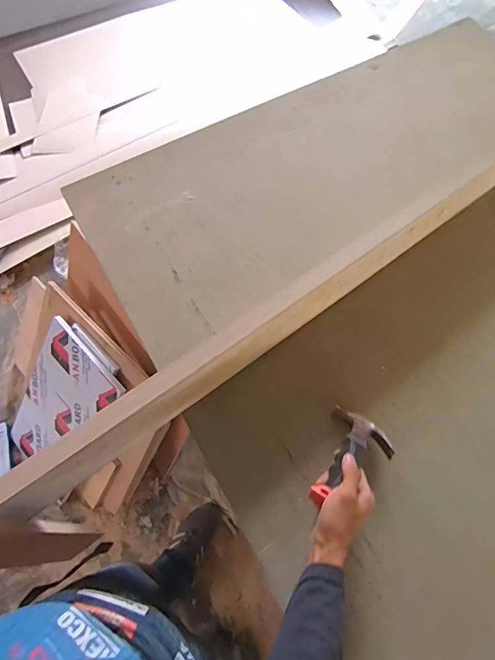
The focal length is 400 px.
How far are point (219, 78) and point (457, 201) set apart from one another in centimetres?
172.1

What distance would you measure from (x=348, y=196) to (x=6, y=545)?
798 mm

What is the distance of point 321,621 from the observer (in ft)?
1.48

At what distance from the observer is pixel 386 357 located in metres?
0.69

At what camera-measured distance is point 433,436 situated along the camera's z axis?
2.067 feet

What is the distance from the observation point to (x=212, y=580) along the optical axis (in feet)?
4.07

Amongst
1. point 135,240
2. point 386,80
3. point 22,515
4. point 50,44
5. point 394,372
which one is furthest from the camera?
point 50,44

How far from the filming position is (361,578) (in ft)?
1.90

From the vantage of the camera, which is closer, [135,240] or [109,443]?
[109,443]

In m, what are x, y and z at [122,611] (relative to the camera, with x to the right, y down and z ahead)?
(-0.147, 0.330, 0.502)

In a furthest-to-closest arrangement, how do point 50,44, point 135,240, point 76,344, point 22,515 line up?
point 50,44 > point 76,344 > point 135,240 > point 22,515

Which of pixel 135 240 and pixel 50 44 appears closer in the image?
pixel 135 240

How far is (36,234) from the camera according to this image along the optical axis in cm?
160.5

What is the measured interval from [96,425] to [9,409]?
109.8 cm

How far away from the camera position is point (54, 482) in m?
0.55

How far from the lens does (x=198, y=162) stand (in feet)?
2.79

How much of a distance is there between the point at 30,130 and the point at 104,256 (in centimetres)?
139.7

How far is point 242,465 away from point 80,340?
715 mm

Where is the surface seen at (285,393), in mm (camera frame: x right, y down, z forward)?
(66, 107, 698)

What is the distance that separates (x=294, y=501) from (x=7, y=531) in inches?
14.64

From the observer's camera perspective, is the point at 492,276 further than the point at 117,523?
No

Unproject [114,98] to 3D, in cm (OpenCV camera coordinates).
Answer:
(-64.1, -111.5, 185.8)

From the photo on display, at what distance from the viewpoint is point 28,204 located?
1.72m
